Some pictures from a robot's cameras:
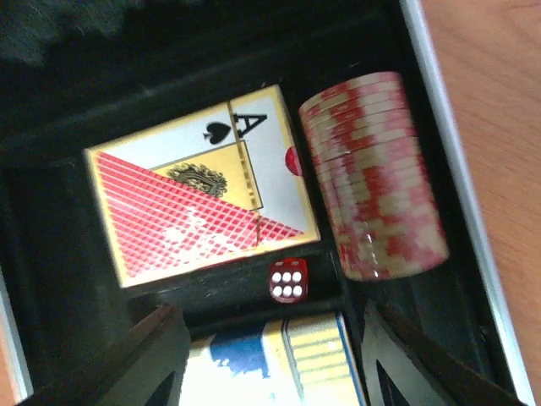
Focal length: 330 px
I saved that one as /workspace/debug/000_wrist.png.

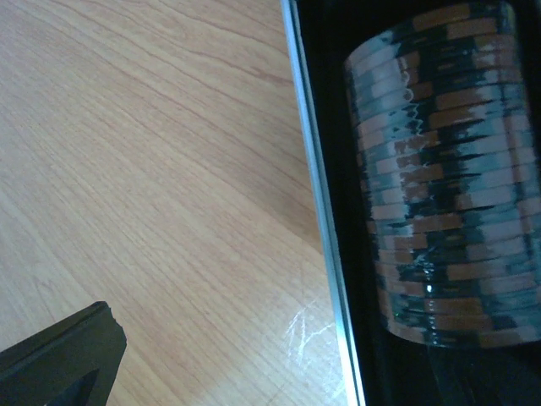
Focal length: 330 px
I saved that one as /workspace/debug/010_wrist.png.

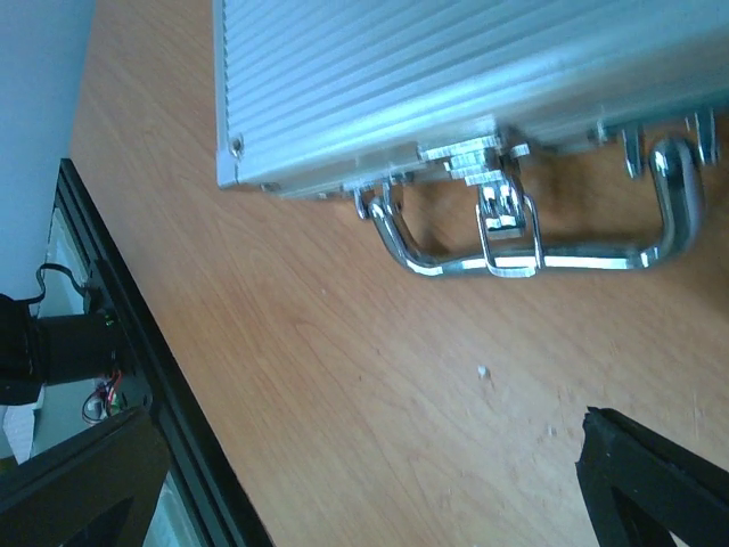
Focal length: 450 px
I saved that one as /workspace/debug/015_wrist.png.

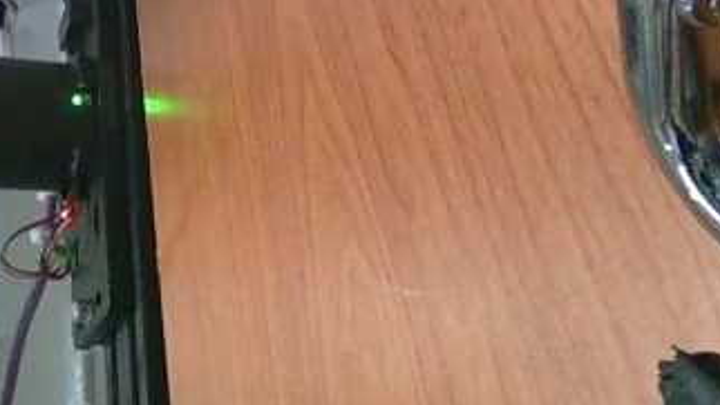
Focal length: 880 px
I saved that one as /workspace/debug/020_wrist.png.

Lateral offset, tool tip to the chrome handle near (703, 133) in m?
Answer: right 0.052
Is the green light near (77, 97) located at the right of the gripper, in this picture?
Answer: No
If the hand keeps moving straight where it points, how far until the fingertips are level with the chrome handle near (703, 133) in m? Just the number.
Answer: 0.017
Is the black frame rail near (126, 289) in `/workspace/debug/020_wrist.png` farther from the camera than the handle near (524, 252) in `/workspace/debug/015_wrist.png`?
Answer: Yes
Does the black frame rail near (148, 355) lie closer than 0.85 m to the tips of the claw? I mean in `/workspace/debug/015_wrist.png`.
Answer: Yes
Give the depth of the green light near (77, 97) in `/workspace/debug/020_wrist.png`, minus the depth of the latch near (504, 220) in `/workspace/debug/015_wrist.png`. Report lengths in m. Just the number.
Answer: 0.257
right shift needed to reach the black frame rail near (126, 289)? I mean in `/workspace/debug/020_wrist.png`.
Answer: No
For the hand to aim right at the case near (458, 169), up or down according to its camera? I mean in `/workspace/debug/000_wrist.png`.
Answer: up
